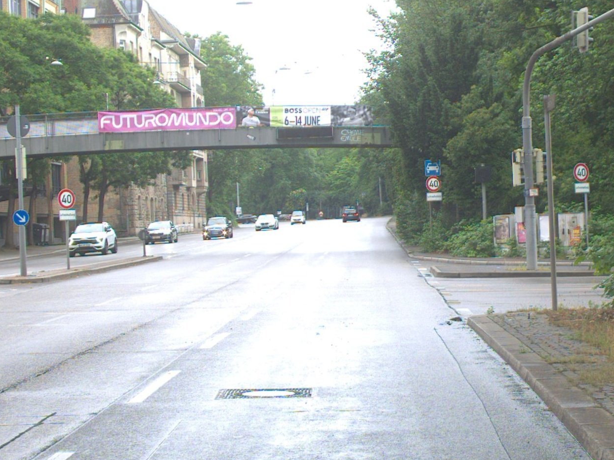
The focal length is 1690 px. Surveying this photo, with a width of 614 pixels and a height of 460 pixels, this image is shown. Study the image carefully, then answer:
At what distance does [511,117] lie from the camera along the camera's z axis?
200 feet

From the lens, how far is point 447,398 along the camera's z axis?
559 inches

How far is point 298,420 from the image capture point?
1270 centimetres

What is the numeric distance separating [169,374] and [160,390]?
1.69 metres

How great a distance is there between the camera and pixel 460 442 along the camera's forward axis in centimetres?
1134

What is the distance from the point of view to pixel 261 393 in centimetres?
1468

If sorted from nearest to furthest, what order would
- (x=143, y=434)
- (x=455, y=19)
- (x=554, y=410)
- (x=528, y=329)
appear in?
(x=143, y=434)
(x=554, y=410)
(x=528, y=329)
(x=455, y=19)

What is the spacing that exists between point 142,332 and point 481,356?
6.58 m

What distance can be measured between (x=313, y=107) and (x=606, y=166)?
1769 cm

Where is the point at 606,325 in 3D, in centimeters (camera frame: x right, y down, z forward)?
(365, 116, 2052)

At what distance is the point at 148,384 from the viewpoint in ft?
51.4

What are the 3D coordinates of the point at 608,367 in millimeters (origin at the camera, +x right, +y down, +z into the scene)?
(2600, 1178, 14534)

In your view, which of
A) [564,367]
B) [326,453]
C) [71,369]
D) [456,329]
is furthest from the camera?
[456,329]

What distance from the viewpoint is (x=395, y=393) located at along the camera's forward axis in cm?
1449

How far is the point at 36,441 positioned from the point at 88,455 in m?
0.89

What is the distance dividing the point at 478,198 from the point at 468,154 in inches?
101

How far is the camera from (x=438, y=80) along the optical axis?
63.0 meters

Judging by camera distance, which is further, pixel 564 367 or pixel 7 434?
pixel 564 367

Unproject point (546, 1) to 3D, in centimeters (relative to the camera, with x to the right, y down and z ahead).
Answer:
(979, -927, 6895)

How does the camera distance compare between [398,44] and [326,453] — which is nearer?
[326,453]

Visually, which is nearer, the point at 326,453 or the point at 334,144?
the point at 326,453

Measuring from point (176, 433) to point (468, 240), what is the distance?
4989 centimetres

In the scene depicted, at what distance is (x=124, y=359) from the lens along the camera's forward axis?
61.8 ft
